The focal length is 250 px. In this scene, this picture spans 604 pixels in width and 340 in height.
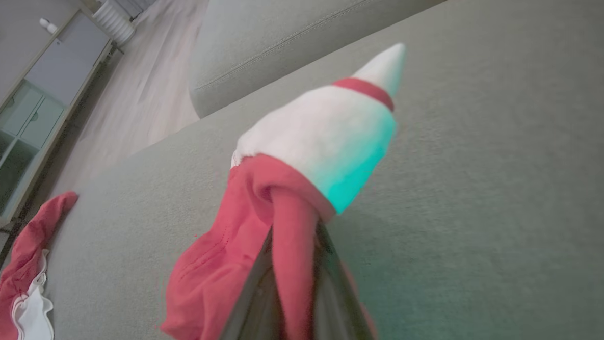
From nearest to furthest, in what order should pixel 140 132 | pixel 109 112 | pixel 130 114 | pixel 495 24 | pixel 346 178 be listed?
pixel 346 178 < pixel 495 24 < pixel 140 132 < pixel 130 114 < pixel 109 112

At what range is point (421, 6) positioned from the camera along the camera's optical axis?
449 mm

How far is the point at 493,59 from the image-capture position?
0.739 feet

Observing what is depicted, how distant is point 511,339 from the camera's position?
12.6 centimetres

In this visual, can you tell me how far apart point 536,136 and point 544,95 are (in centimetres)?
3.8

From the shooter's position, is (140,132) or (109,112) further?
(109,112)

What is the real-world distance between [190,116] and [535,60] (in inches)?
50.94

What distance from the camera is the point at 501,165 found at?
17.5 centimetres

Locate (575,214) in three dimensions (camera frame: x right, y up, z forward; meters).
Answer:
(0.162, -0.026, 0.143)

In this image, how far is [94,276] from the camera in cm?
31.1

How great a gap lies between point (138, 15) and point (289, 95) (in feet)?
13.800

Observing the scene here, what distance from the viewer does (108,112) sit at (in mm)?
1924

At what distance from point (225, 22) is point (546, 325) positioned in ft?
2.316

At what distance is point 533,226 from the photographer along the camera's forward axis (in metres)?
0.149

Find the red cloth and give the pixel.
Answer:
(254, 232)

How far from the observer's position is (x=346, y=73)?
302mm

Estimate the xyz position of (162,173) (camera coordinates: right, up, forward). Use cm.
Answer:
(-20.6, -0.5, 36.4)

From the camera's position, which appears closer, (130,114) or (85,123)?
(130,114)
